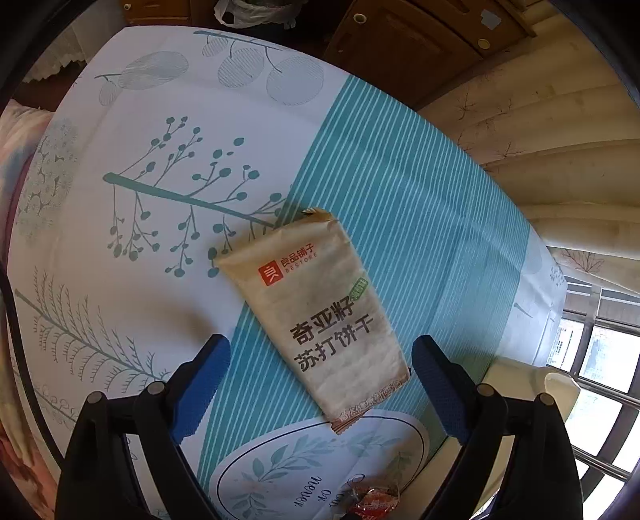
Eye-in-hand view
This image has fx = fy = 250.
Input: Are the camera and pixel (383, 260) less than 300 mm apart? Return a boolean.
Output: True
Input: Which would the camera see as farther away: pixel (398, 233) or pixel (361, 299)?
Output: Pixel (398, 233), I'd say.
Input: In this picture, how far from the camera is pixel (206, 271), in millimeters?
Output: Around 115 mm.
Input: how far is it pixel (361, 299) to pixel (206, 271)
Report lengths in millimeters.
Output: Approximately 80 mm.
